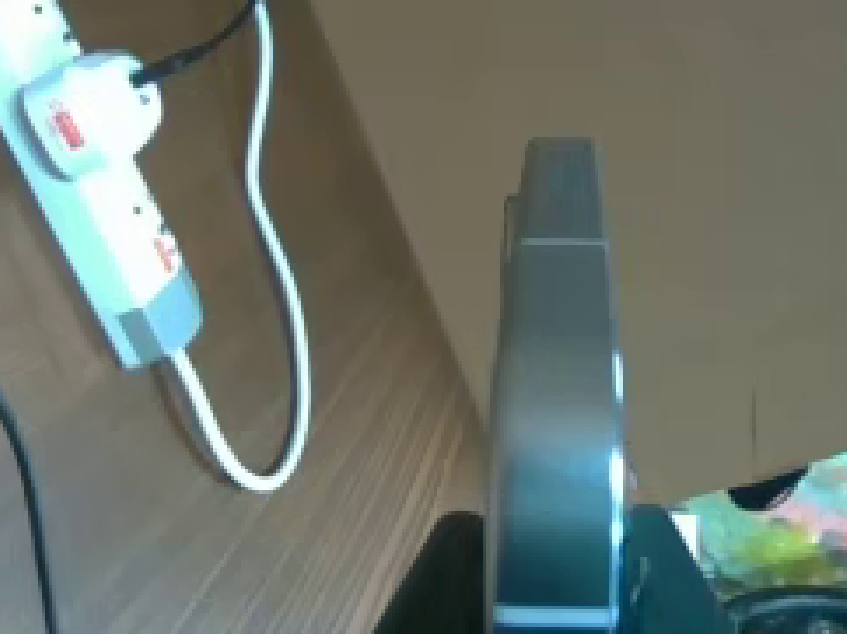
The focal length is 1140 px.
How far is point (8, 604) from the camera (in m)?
0.433
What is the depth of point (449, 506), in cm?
87.7
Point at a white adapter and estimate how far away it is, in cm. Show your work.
Position in the image: (78, 117)
Endpoints: (28, 185), (159, 118)
Span in pixels = sqrt((159 - 28)**2 + (185 - 118)**2) = 147 px
Real span ~ 6.6 cm
Depth = focal length * real span / span in pixels = 1140 * 6.6 / 147 = 51.2 cm
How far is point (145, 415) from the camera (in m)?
0.552
